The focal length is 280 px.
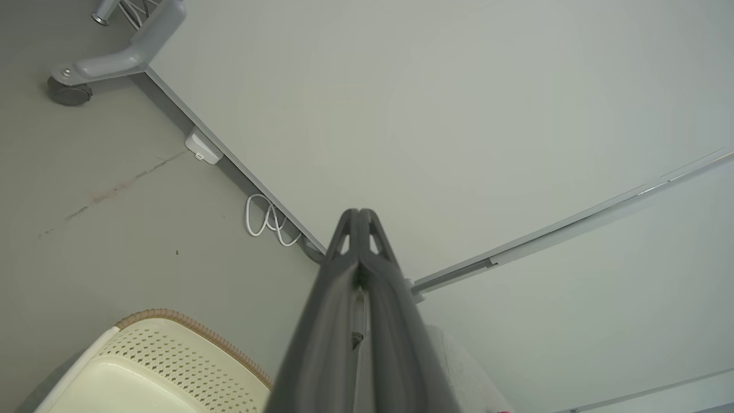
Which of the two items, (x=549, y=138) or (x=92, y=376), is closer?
(x=92, y=376)

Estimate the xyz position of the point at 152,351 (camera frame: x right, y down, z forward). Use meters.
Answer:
(-0.317, 0.228, 0.398)

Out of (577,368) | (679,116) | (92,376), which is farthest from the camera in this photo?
(577,368)

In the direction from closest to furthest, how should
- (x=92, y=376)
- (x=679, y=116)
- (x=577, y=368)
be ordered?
(x=92, y=376) < (x=679, y=116) < (x=577, y=368)

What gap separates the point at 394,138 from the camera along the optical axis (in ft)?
2.26

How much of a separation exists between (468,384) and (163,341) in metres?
0.58

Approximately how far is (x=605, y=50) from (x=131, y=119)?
1.05 m

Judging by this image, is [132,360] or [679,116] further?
[679,116]

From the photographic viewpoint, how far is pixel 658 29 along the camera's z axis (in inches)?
20.97

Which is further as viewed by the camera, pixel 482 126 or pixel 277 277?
pixel 277 277

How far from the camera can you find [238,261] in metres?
0.69

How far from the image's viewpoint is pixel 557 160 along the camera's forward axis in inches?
27.27

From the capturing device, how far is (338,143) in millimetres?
704

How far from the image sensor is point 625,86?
1.943 feet

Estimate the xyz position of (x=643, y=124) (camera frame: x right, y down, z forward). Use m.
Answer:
(0.648, -0.170, 0.630)

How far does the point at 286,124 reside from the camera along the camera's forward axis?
68.6cm

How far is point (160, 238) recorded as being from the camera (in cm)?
55.0

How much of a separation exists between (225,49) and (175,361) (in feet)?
2.01

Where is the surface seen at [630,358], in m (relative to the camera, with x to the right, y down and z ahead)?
(1.066, 0.656, 1.071)

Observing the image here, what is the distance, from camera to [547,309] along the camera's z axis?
3.155 feet

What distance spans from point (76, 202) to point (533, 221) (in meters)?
1.03

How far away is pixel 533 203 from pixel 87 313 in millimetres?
961

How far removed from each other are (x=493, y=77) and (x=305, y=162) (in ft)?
1.59
